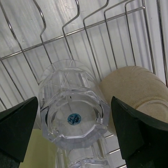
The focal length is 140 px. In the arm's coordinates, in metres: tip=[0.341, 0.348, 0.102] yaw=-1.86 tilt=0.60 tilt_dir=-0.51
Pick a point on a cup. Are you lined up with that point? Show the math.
Cup: pixel (73, 105)
Spot straight below the gripper: (73, 100)
Offset right in the image: about -0.003 m
Offset up in the image: about 0.006 m, after correcting for the viewing angle (in raw pixels, the point is below the landing spot)
Image right, in the arm's axes = (cos(yaw), sin(yaw)) = (cos(-1.86), sin(-1.86)) = (-0.285, -0.958)
Image up, in the arm's axes = (-sin(yaw), cos(yaw)) = (0.958, -0.285)
Move = offset right * image right + offset up * image up = -0.003 * (-0.285, -0.958) + 0.006 * (0.958, -0.285) = (0.007, 0.001) m
New position = tip + move = (0.341, 0.348) + (0.007, 0.001) = (0.348, 0.349) m
Distance to move = sqrt(0.007^2 + 0.001^2) = 0.007 m
Lined up (within 0.02 m)? 0.007 < 0.02, so yes
